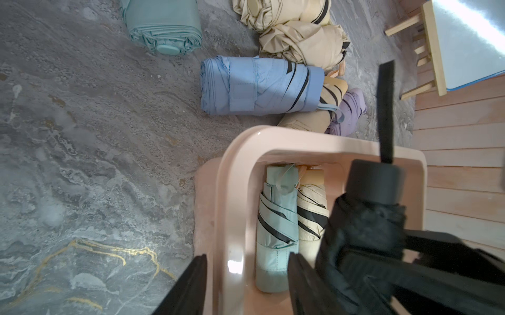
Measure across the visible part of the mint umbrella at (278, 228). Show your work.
Actual size ≈ 4.8 cm
Opposite edges: (257, 228), (298, 229)
Apparent size = sqrt((298 - 257)^2 + (229 - 228)^2) = 41 px
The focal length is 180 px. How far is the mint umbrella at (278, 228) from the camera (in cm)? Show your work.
Depth = focal length * actual size / apparent size = 180 * 4.8 / 41 = 21.1 cm
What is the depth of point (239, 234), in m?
0.088
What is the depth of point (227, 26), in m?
0.232
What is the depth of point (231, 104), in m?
0.193
